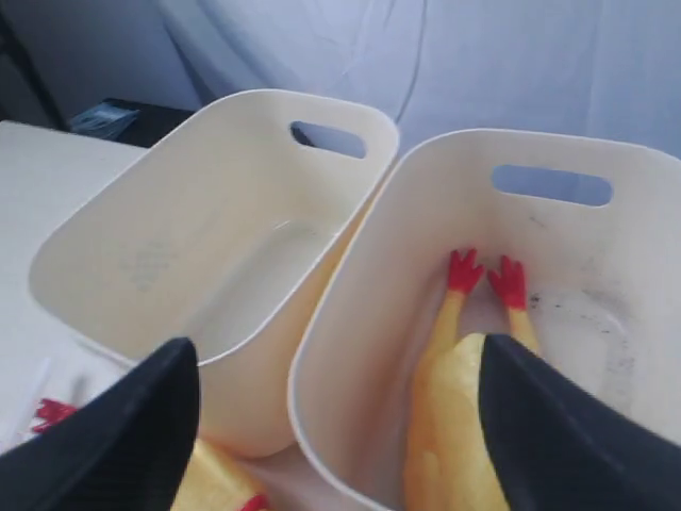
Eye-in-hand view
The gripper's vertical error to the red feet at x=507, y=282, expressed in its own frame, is 101 mm down.
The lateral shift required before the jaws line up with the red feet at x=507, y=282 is 130 mm right.
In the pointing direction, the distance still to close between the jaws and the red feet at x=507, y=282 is 254 mm.
